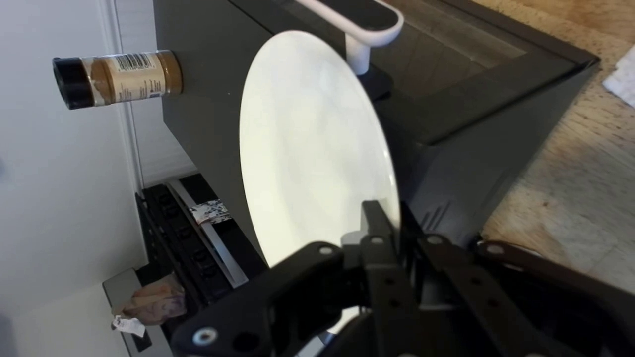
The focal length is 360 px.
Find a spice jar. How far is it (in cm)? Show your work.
Pixel: (118, 79)
Opposite edges: (116, 54), (120, 102)
Apparent size = √((120 − 116)² + (102 − 54)²) = 48 px
Real size ≈ 4.4 cm
Depth = focal length × real size / apparent size = 360 × 4.4 / 48 = 33.0 cm
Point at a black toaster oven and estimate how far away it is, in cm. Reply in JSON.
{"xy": [209, 84], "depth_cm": 31.3}
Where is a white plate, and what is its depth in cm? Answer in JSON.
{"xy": [307, 134], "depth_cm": 20.2}
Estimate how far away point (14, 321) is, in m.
1.832
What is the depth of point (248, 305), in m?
0.094
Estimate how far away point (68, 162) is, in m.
1.499
